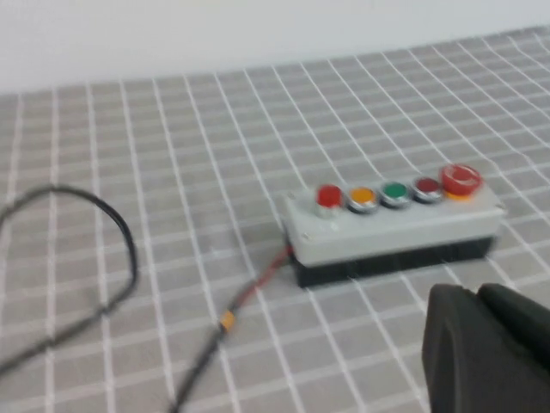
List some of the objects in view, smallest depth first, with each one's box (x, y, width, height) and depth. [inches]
- black cable: [168, 280, 89, 133], 17.5 in
- black cable: [0, 184, 139, 198], 18.0 in

